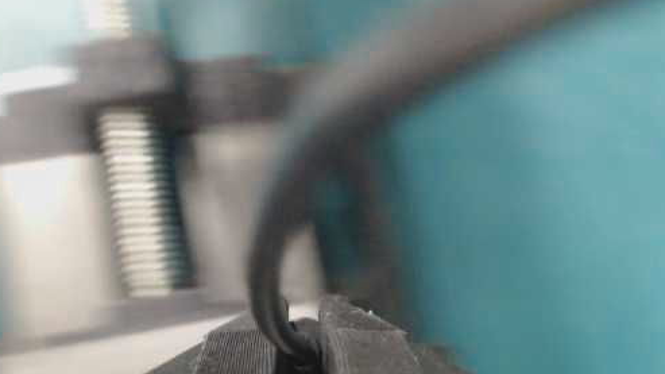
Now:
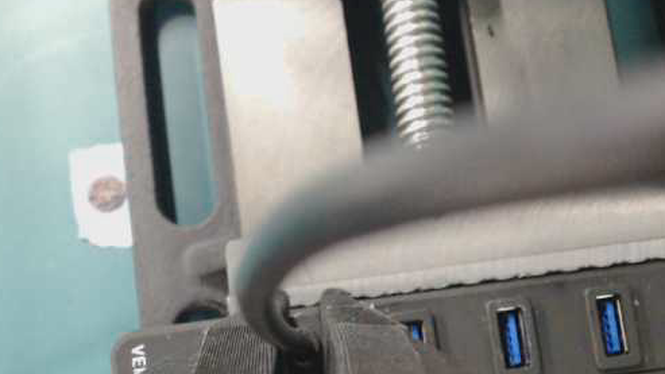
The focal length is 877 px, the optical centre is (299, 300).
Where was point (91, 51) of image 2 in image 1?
out of view
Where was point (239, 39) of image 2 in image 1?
[20, 202]
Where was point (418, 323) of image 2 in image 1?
out of view
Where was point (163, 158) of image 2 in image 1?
out of view
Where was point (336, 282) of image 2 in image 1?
out of view
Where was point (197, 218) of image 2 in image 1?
out of view
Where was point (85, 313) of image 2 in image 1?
out of view
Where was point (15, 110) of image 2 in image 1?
out of view
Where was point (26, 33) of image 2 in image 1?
out of view
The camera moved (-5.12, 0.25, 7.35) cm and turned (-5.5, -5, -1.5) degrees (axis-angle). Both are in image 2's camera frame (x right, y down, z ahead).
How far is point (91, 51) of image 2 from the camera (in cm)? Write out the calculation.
Same point in image 1: out of view, so can't triangulate
Estimated depth: about 25.5 cm
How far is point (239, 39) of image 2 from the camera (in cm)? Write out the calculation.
Same point in image 1: (20, 202)
Lens distortion: small
Without the rotation = (20, 202) rotated by (5.5, 5, 1.5) degrees = (102, 113)
Parallax in x = 102 - 239 = -137 px
Pixels from centre = 102 - 299 = -197 px
Depth = (focal length * move right - pixels from centre * move ahead) / parallax = (877 * (-5.12) - (-197) * 7.35) / (-137) = (-4490.24 - (-1447.95)) / (-137) = -3042.29 / (-137) = 22.2 cm
